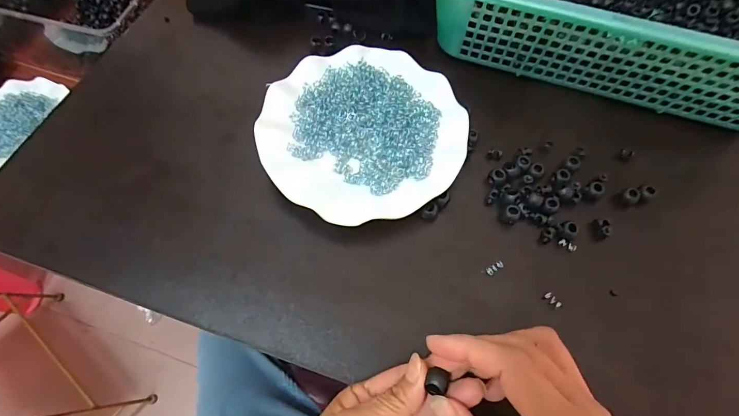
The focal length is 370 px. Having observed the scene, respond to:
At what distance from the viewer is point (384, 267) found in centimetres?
30.4

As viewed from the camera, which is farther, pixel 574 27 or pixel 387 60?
pixel 387 60

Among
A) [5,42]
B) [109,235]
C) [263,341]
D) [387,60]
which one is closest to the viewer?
[263,341]

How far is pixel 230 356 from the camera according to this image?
456 millimetres

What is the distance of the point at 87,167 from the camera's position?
13.13 inches

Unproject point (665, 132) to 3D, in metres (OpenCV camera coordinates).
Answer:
(0.306, -0.078, 0.385)

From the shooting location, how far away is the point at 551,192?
32.7 centimetres

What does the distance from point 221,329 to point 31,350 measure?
0.936m

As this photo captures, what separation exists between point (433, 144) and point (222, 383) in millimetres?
376

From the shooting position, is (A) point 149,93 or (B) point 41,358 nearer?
(A) point 149,93

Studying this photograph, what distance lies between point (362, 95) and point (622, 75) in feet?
0.784

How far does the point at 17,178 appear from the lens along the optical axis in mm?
321

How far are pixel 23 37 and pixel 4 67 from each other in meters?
0.065

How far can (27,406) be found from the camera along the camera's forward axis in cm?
82.9

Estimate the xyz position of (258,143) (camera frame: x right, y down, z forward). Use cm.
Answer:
(-9.7, -5.6, 32.2)

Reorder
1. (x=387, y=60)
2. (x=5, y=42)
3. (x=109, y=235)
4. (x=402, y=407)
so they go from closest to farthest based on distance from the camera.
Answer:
(x=402, y=407) < (x=109, y=235) < (x=387, y=60) < (x=5, y=42)

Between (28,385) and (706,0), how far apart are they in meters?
1.388

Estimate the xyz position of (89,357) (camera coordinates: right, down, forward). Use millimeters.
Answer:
(-685, 365, 891)

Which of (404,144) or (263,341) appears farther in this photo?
(404,144)

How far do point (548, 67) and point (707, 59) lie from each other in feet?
0.382

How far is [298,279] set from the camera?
0.291 m

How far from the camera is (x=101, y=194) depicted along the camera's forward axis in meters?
0.327

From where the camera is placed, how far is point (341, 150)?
33.7 cm
